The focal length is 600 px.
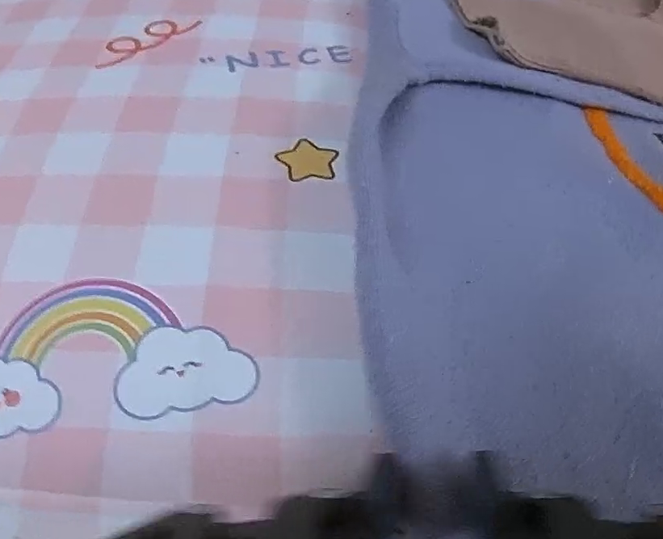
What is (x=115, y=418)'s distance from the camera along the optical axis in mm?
170

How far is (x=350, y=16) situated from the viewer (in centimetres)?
32.9

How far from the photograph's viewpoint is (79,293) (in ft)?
0.642

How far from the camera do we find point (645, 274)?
21.8 cm

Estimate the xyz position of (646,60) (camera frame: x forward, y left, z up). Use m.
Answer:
(0.306, -0.179, 0.128)

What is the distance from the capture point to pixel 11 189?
22.2 centimetres

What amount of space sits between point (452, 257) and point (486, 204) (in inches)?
1.33

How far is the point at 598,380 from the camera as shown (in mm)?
187

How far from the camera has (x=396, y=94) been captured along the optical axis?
26.3cm

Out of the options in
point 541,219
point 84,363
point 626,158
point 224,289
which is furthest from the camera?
point 626,158

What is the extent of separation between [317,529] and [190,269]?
133 millimetres

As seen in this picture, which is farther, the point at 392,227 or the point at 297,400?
the point at 392,227

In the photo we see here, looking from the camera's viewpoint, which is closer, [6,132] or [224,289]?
[224,289]

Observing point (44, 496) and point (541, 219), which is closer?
point (44, 496)

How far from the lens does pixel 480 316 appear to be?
201 mm

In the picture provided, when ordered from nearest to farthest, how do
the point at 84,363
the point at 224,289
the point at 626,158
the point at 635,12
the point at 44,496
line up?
the point at 44,496 → the point at 84,363 → the point at 224,289 → the point at 626,158 → the point at 635,12

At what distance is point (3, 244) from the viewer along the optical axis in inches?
8.08

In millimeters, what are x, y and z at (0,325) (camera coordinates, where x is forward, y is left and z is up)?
(185, 115, -16)

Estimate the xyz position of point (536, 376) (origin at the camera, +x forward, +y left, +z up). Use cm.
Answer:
(18.8, -6.7, -3.5)

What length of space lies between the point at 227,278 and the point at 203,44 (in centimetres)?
15.2

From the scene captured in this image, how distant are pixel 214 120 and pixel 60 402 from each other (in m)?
0.138

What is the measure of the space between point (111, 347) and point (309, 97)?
14.9 cm

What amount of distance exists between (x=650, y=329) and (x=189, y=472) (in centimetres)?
16.8
